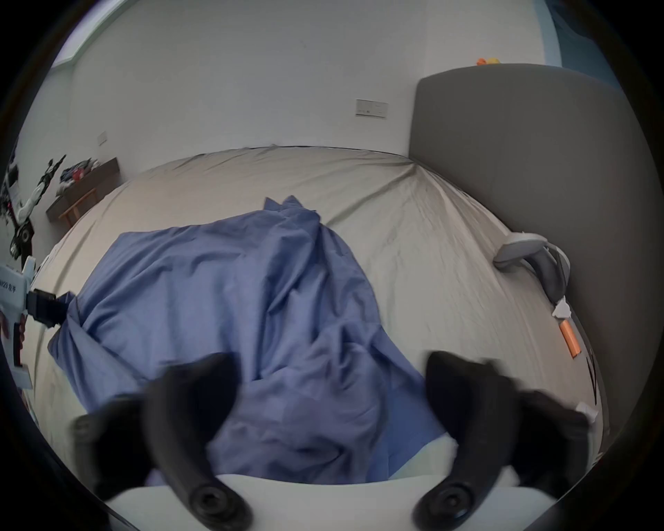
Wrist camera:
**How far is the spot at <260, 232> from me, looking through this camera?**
251mm.

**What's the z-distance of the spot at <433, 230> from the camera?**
345mm.

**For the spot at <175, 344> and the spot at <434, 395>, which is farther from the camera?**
The spot at <175, 344>.

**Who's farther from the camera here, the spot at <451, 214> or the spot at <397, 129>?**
The spot at <397, 129>.

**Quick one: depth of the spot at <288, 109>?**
850mm.

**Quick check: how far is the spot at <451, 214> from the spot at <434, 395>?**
458mm.

